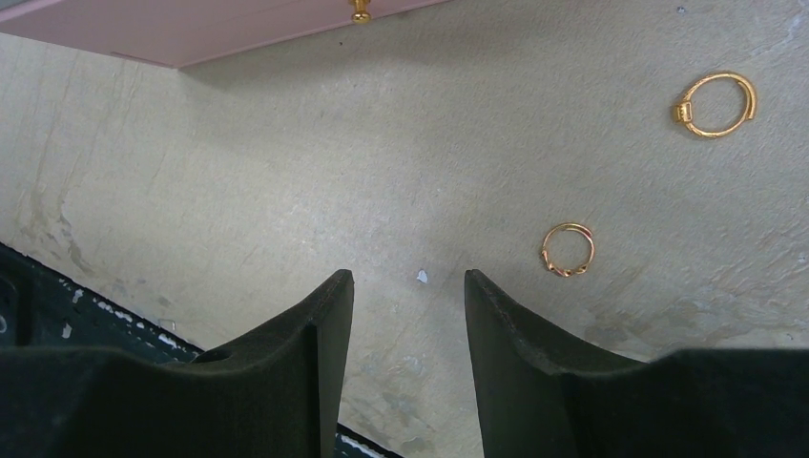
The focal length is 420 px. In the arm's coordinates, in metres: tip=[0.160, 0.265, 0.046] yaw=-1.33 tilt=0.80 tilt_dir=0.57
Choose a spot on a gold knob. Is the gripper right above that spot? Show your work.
Gold knob: pixel (361, 19)
Going straight down, the gripper lands at: (436, 257)
Error right in the image ≈ -0.022 m
Error up in the image ≈ 0.094 m
Image right, in the arm's axes = (cos(yaw), sin(yaw)) = (cos(-1.33), sin(-1.33)) = (0.238, -0.971)
Image up, in the arm's axes = (-sin(yaw), cos(yaw)) = (0.971, 0.238)
Move = error right × image right + error up × image up = -0.022 × (0.238, -0.971) + 0.094 × (0.971, 0.238) = (0.086, 0.044) m
Goal = tip + move = (0.160, 0.265) + (0.086, 0.044) = (0.246, 0.309) m
Distance to move = √(0.086² + 0.044²) = 0.097 m
Lined up (within 0.02 m)? 0.097 ≥ 0.02, so no
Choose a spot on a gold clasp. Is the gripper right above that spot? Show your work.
Gold clasp: pixel (683, 109)
Going straight down, the gripper lands at: (436, 257)
Error right in the image ≈ 0.090 m
Error up in the image ≈ 0.059 m
Image right, in the arm's axes = (cos(yaw), sin(yaw)) = (cos(-1.33), sin(-1.33)) = (0.238, -0.971)
Image up, in the arm's axes = (-sin(yaw), cos(yaw)) = (0.971, 0.238)
Move = error right × image right + error up × image up = 0.090 × (0.238, -0.971) + 0.059 × (0.971, 0.238) = (0.079, -0.073) m
Goal = tip + move = (0.160, 0.265) + (0.079, -0.073) = (0.239, 0.192) m
Distance to move = √(0.079² + (-0.073)²) = 0.108 m
Lined up (within 0.02 m)? 0.108 ≥ 0.02, so no
